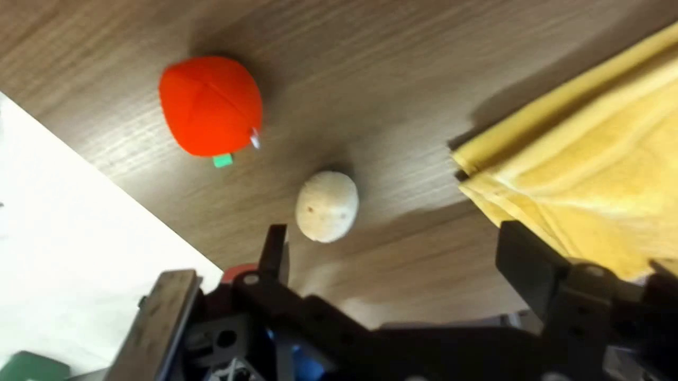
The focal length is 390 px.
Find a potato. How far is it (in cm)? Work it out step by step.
Position in the image: (327, 206)
Endpoints: (319, 241), (335, 171)
Size in the image = √((335 - 319)² + (241 - 171)²) = 72 px
Physical size ≈ 5.0 cm
Distance from the camera = focal length × physical size / size in the image = 390 × 5.0 / 72 = 27.1 cm
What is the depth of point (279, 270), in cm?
12.3
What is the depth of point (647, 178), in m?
0.232
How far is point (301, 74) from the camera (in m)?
0.212
